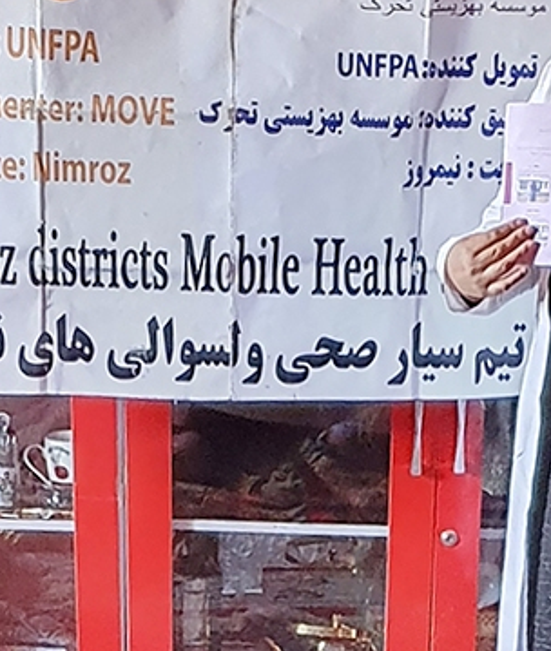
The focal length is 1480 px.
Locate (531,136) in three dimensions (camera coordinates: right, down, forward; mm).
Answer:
(320, -236, 1841)

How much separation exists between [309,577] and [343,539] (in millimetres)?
97

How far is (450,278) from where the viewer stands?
6.26 feet

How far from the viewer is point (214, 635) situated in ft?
7.74

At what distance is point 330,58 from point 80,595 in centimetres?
90

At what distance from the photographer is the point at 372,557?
231 cm

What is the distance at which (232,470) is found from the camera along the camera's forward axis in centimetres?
228

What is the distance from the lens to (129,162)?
209 centimetres

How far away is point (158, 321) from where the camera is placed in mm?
2143

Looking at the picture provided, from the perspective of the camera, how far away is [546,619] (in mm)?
1938

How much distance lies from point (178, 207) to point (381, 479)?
518mm

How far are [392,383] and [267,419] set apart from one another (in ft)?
0.70

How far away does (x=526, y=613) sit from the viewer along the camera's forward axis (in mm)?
1964

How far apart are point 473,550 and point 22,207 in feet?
2.73

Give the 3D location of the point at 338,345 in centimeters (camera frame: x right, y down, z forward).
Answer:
(9, 3, 213)

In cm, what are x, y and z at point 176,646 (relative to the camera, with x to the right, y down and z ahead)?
(-16, 51, 235)

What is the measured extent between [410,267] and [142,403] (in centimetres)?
45

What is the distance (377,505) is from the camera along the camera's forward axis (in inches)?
88.9
